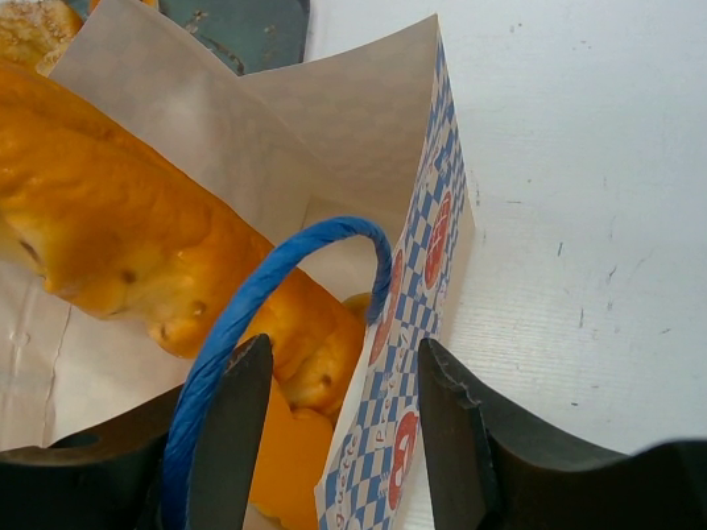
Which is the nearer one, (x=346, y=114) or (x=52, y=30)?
(x=346, y=114)

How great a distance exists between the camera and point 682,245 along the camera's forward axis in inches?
16.19

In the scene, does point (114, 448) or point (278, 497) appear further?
point (278, 497)

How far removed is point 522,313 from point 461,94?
0.680 ft

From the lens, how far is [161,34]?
9.39 inches

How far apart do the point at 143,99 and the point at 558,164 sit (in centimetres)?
33.7

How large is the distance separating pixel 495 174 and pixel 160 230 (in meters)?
0.323

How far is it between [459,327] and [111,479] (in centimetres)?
39.3

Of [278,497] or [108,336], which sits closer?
[278,497]

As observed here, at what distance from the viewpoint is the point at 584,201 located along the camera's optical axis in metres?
0.434

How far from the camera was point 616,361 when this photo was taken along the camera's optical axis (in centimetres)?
40.2

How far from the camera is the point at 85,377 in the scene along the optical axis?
0.260 m

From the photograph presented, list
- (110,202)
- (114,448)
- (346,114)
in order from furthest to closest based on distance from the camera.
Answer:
1. (346,114)
2. (110,202)
3. (114,448)

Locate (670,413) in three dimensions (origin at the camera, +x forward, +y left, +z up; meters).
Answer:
(0.386, -0.246, -0.115)

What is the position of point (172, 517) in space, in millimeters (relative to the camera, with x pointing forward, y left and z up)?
(75, 27, -37)

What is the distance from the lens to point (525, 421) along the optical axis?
0.086 m

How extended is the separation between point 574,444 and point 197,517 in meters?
0.062

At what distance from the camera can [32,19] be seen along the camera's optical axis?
481 millimetres

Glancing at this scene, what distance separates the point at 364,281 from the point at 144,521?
37.7cm

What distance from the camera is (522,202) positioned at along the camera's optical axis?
17.50 inches

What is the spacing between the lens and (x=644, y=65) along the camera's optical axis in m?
0.449

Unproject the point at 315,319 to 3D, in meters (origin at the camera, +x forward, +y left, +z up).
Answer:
(0.268, 0.019, -0.029)

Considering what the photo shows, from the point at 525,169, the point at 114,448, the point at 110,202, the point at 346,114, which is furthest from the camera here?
the point at 525,169
